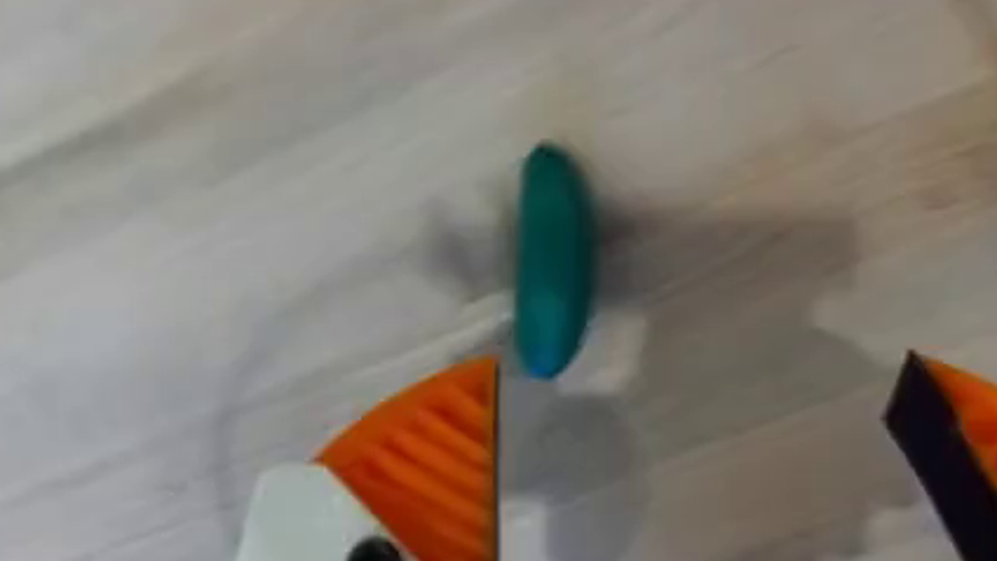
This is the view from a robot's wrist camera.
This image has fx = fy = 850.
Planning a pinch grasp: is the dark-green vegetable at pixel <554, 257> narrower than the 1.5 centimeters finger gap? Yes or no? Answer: no
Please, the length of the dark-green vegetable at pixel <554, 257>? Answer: 8.8 centimeters
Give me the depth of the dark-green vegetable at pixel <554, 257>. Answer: 32.0 centimeters
